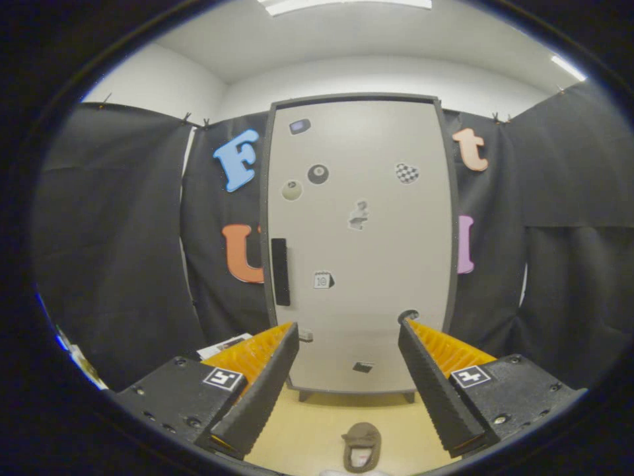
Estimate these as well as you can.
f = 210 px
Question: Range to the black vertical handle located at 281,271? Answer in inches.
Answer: around 17.3 inches

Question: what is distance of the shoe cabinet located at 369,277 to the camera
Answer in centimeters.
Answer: around 40.6 centimeters

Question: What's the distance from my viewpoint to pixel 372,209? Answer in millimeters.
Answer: around 404 millimeters

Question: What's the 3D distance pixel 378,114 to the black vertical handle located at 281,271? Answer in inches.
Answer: around 18.2 inches

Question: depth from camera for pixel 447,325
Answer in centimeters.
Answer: around 37.0 centimeters

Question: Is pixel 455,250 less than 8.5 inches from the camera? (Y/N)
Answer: N

